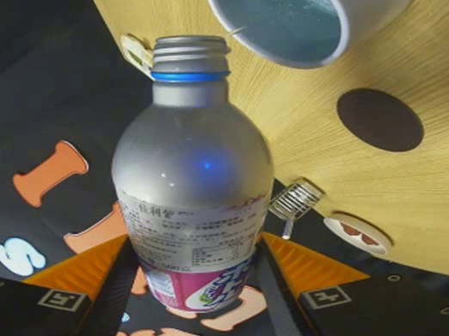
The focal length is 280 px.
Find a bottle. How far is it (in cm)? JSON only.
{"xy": [192, 153], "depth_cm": 9.0}
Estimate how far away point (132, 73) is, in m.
0.767
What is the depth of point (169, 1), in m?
0.291
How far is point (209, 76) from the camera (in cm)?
9.1
